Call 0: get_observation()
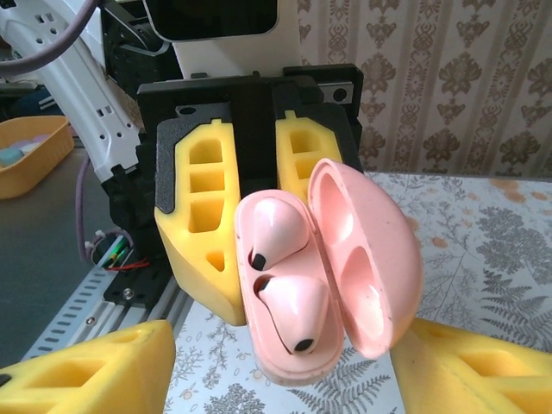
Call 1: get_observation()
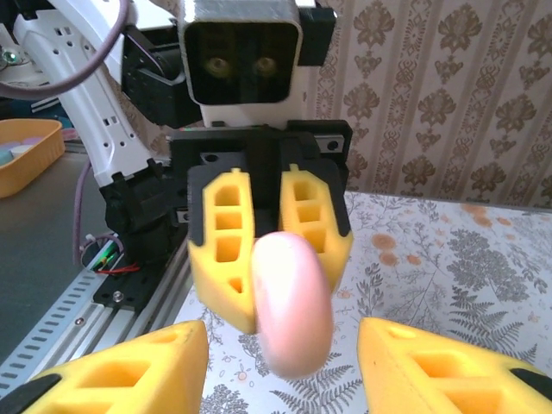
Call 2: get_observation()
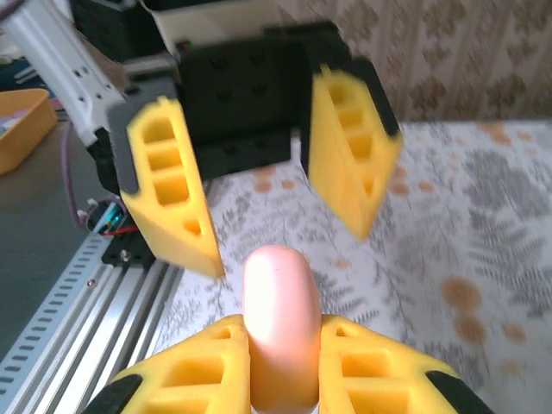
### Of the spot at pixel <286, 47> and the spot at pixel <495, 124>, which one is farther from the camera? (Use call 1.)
the spot at pixel <495, 124>

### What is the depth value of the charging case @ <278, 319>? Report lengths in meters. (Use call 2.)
about 0.078 meters

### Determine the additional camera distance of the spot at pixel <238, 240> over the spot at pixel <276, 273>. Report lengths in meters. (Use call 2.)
about 0.366 meters

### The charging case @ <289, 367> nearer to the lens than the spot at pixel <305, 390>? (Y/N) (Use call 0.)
Y

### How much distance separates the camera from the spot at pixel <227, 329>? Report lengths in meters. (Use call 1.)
about 0.413 meters

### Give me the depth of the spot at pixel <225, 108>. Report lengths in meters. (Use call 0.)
about 0.124 meters

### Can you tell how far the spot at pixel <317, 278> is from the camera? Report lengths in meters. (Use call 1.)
about 0.105 meters

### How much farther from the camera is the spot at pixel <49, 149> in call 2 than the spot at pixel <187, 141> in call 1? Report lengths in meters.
0.516 meters

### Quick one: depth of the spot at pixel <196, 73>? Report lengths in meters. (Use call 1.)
about 0.131 meters

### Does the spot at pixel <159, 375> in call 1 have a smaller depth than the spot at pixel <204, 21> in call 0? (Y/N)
Y

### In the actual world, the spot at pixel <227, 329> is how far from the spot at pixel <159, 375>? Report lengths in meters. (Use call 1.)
about 0.372 meters

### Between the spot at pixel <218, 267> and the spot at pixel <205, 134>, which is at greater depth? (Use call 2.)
the spot at pixel <205, 134>

